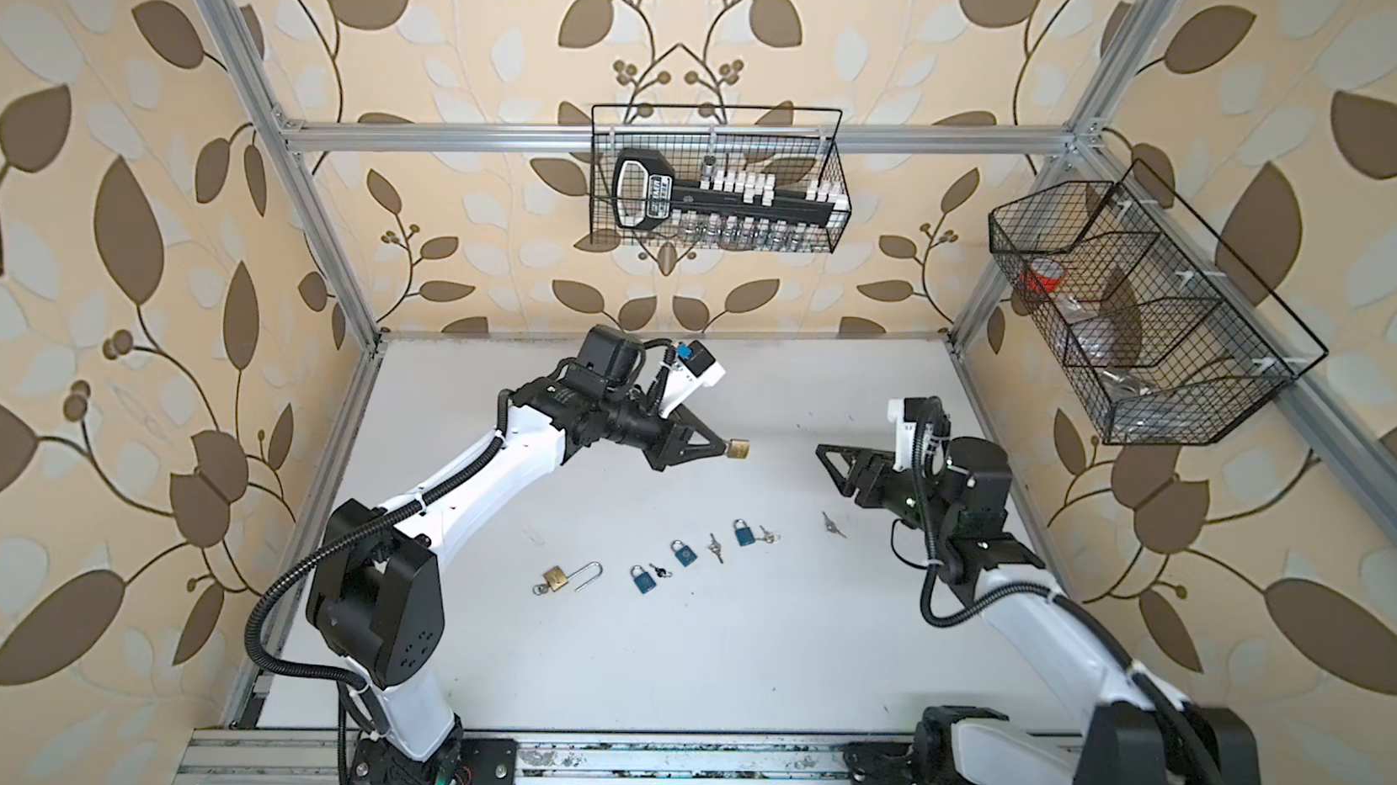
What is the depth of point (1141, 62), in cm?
83.4
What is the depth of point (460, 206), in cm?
104.4
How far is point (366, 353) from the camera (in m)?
1.270
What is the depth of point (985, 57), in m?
0.865
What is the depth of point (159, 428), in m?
0.727
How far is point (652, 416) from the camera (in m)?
0.696
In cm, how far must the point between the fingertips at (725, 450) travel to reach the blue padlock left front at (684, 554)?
24.0
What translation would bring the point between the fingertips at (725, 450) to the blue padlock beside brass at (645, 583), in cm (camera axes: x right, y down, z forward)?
-9.5, 20.6, 13.9
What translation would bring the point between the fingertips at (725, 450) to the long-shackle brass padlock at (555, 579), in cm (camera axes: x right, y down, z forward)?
-22.6, 20.0, 14.0
